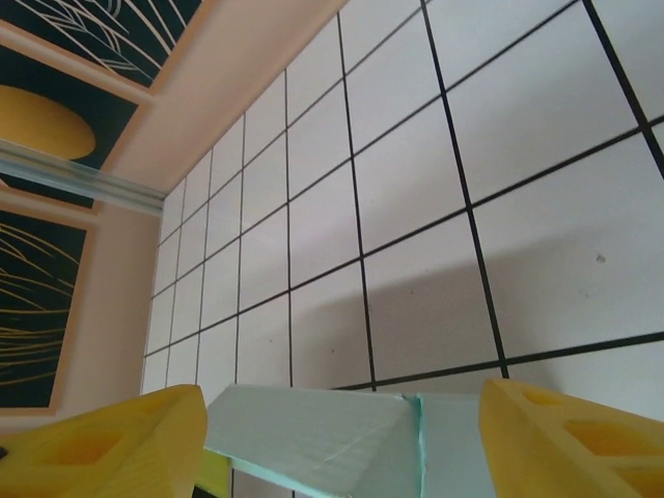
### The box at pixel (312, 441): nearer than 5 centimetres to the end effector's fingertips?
no

